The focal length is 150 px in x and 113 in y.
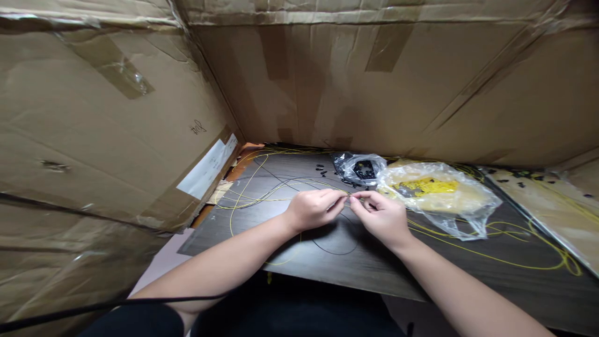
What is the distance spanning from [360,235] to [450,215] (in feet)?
0.742

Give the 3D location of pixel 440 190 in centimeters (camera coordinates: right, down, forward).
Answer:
(38.1, 8.1, 40.8)

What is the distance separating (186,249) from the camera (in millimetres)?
298

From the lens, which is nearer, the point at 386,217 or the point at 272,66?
the point at 386,217

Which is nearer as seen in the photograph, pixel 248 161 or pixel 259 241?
pixel 259 241

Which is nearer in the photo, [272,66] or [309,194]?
[309,194]

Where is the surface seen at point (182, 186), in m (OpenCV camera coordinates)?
(-0.262, 0.052, 0.321)

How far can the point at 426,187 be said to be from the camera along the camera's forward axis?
1.377 ft

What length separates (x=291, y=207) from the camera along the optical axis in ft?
0.933

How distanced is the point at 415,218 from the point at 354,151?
32.0 cm

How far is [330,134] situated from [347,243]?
1.356ft

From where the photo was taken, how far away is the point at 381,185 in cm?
39.8

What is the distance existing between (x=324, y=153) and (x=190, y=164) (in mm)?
405

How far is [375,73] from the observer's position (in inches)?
12.58

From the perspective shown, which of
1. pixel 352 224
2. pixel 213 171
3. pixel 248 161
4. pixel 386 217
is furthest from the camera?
pixel 248 161

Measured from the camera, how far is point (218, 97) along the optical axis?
412mm

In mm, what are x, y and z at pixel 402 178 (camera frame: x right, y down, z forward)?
(281, 38, 419)

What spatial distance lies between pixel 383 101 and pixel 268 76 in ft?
0.987

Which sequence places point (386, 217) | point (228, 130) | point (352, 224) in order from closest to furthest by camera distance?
point (386, 217) < point (352, 224) < point (228, 130)

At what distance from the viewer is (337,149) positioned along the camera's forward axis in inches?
21.90

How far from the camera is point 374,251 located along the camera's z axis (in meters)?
0.293

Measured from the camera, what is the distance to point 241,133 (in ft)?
1.827

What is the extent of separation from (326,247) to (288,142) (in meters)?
0.467
